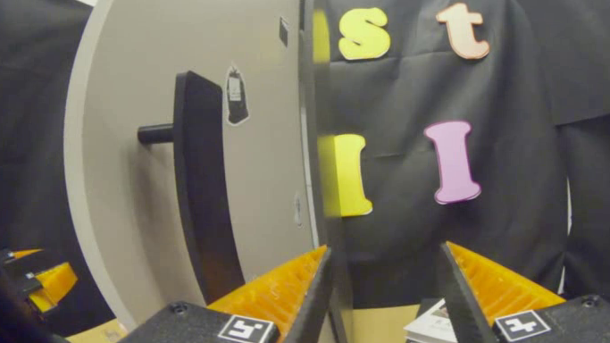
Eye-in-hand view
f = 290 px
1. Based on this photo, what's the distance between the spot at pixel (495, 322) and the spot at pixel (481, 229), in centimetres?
Around 89.3 centimetres, point to point.
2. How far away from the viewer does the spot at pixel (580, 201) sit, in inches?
The spot at pixel (580, 201) sits about 23.4 inches away.
